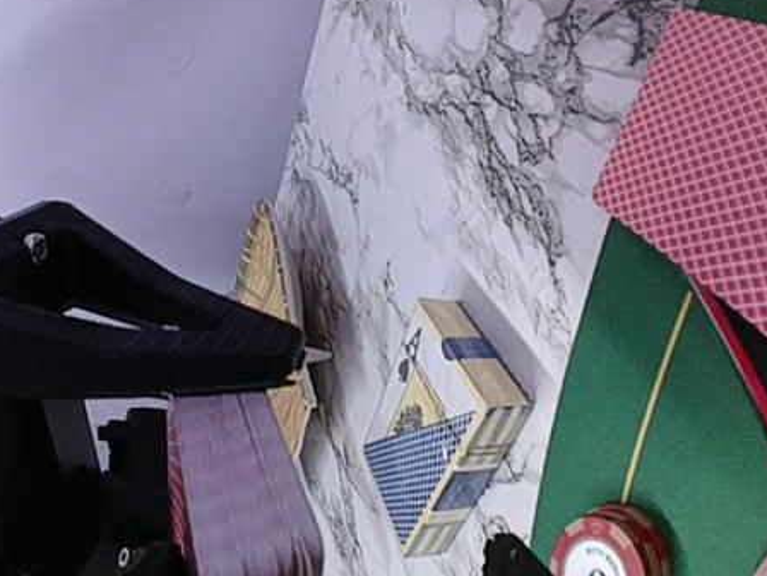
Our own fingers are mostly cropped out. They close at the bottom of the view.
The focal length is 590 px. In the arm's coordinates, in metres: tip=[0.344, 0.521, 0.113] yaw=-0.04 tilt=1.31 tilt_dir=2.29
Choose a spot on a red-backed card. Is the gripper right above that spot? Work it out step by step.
Red-backed card: at (750, 165)
Going straight down, the gripper lands at: (681, 509)
Error right in the image ≈ 0.043 m
Error up in the image ≈ 0.075 m
Image right, in the arm's axes = (cos(yaw), sin(yaw)) = (cos(-0.04), sin(-0.04)) = (0.999, -0.040)
Image up, in the arm's axes = (-sin(yaw), cos(yaw)) = (0.040, 0.999)
Move = error right * image right + error up * image up = 0.043 * (0.999, -0.040) + 0.075 * (0.040, 0.999) = (0.046, 0.073) m
New position = tip + move = (0.344, 0.521) + (0.046, 0.073) = (0.390, 0.594) m
Distance to move = sqrt(0.046^2 + 0.073^2) = 0.086 m
Lined up (within 0.02 m)? 0.086 >= 0.02, so no
